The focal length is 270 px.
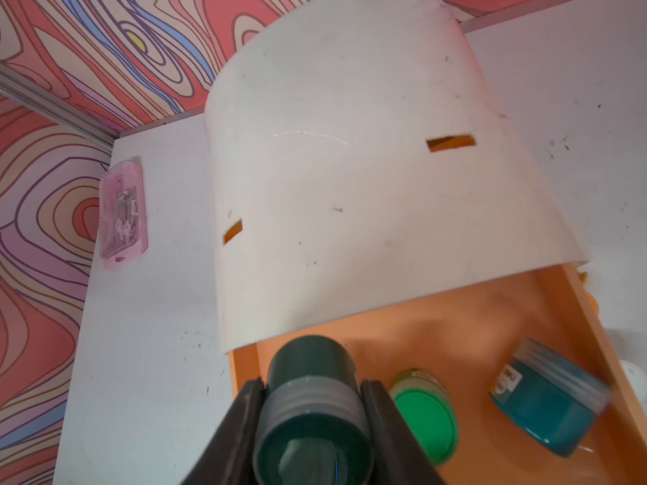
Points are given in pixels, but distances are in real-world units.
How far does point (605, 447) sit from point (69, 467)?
72.5 centimetres

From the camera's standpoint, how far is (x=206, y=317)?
0.436 metres

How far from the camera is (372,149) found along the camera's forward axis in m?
0.128

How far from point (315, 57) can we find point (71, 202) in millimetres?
692

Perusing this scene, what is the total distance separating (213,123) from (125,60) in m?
0.460

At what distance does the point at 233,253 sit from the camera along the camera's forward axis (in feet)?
0.483

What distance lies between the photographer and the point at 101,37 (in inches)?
17.22

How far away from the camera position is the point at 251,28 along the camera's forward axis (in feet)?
1.400

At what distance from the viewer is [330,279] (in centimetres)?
11.6

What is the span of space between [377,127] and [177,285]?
1.498ft

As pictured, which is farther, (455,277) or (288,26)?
(288,26)

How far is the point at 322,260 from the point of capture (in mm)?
120

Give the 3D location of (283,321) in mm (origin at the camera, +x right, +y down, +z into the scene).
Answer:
(-18, 32, 119)

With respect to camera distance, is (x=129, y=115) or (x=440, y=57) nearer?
(x=440, y=57)

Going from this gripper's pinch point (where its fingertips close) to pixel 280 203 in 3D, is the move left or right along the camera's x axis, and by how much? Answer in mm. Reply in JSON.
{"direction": "left", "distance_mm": 20}

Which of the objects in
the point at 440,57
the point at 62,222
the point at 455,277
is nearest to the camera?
the point at 455,277

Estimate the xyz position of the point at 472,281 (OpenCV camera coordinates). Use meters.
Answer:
(0.055, 0.014, 0.101)

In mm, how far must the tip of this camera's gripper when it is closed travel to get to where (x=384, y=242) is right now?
60

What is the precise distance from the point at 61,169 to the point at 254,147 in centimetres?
67.2

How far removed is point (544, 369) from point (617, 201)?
0.937 feet

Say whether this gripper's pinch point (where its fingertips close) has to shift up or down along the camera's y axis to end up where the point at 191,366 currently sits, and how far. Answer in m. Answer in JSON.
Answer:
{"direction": "down", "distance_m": 0.133}

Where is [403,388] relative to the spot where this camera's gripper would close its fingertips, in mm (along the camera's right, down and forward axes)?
(42, 19, 45)

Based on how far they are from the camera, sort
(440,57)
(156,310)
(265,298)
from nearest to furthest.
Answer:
(265,298) → (440,57) → (156,310)

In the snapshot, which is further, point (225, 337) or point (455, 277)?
point (225, 337)

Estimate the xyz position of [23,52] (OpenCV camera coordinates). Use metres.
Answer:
(-0.518, -0.307, 0.455)

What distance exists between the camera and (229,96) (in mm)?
175

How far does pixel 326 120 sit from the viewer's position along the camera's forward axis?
13.8 cm
